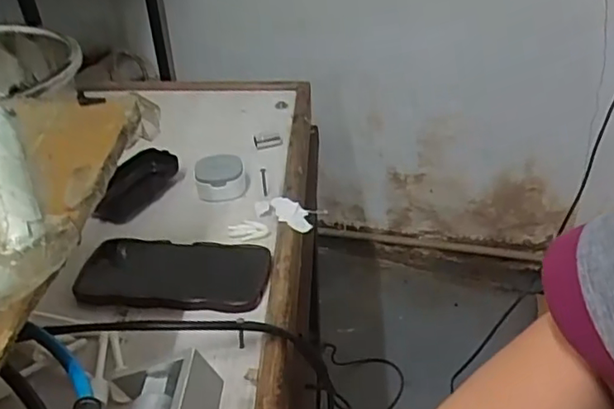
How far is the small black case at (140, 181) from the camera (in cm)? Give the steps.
Edge pixels: (167, 150), (103, 221)
Physical size across the view ≈ 10.6 cm
Size in pixels = √((167 - 103)² + (221 - 150)²) = 96 px
Focal length ≈ 600 px
Depth = focal length × physical size / size in pixels = 600 × 10.6 / 96 = 66.2 cm
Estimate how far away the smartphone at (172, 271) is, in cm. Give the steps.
Edge pixels: (80, 270), (267, 281)
Physical size across the view ≈ 17.3 cm
Size in pixels = √((267 - 80)² + (281 - 270)²) = 187 px
Depth = focal length × physical size / size in pixels = 600 × 17.3 / 187 = 55.5 cm
